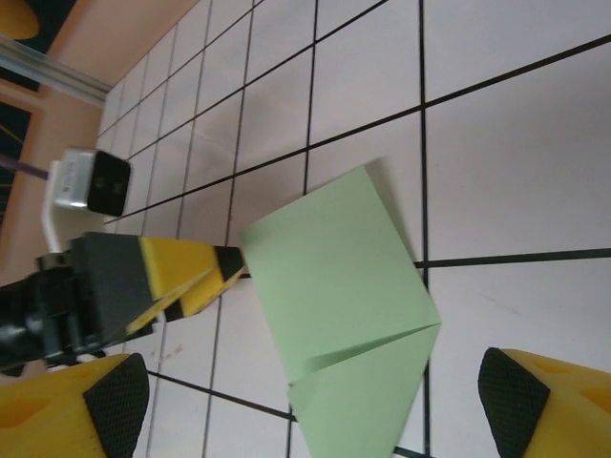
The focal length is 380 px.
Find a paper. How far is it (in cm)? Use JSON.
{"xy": [350, 312], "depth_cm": 22.4}
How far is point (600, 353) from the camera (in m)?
0.15
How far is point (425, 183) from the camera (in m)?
0.22
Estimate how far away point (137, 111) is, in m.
0.62
